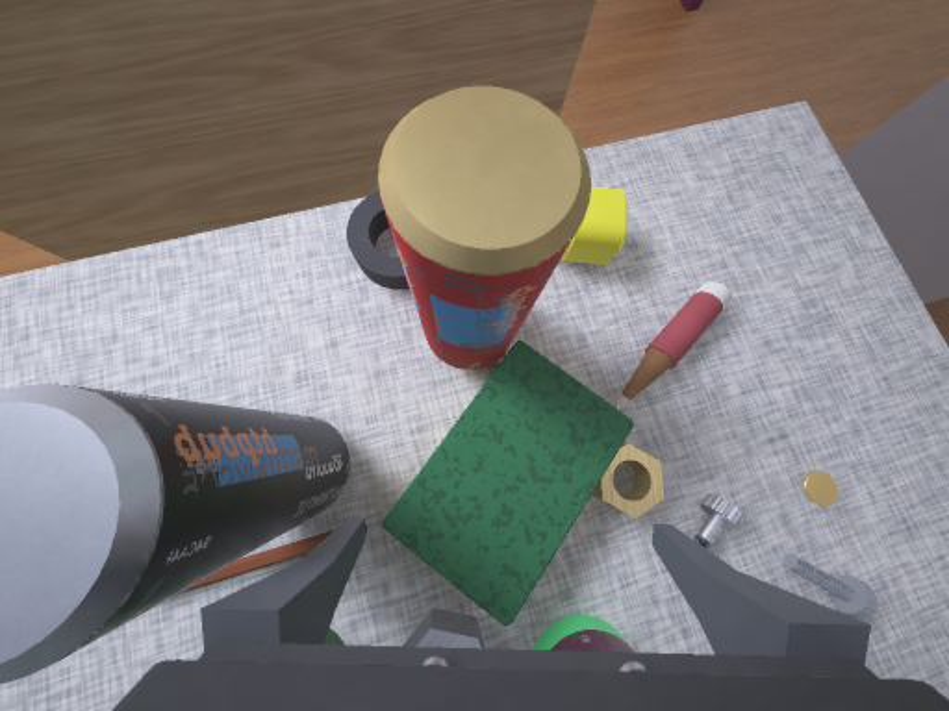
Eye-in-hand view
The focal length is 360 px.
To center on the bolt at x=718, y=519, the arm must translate right.
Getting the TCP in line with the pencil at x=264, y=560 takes 0.116 meters to the left and 0.051 meters down.
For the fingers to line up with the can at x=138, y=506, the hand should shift 0.073 meters to the left.
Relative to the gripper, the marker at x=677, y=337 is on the right.
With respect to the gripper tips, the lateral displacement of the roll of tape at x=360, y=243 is 0.078 meters to the left.
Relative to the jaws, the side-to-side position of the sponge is 0.004 meters to the right.
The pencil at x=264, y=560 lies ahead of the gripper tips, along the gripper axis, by 0.052 meters.
